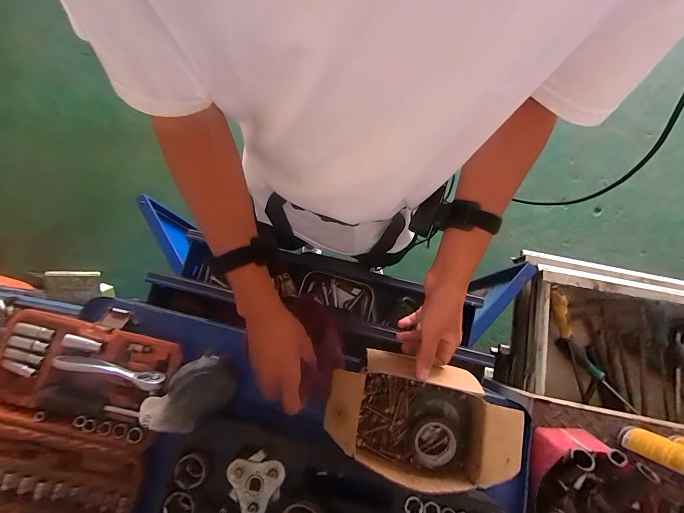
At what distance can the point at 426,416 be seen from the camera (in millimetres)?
423

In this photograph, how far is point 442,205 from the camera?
42.1cm

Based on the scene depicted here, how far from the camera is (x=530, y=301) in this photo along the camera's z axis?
756 mm

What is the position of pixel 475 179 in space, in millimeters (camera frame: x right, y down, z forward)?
(168, -97, 401)

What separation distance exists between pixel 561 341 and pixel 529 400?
0.183 meters

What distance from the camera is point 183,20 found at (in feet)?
0.707

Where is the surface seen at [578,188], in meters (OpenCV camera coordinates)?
(1.169, -0.336, 1.574)

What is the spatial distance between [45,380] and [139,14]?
0.486 m

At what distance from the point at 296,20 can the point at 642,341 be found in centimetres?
94.5

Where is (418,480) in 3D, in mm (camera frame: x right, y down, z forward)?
(93, 272, 386)

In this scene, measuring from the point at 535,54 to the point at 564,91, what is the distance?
0.330 feet

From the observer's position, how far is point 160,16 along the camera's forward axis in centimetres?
21.7

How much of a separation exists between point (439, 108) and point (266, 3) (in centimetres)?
13.7

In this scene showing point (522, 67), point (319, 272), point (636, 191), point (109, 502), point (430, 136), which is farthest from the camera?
point (636, 191)

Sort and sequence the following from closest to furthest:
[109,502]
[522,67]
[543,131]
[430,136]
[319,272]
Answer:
[522,67], [430,136], [543,131], [109,502], [319,272]

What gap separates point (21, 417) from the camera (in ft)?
1.429

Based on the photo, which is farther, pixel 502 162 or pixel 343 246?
pixel 343 246

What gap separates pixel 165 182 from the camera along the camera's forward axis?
6.379 ft

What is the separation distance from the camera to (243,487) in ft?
1.325

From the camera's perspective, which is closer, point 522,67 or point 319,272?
point 522,67

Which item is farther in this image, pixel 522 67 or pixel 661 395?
pixel 661 395

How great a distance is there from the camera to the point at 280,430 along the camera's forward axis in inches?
17.34

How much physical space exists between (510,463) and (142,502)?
0.484 meters
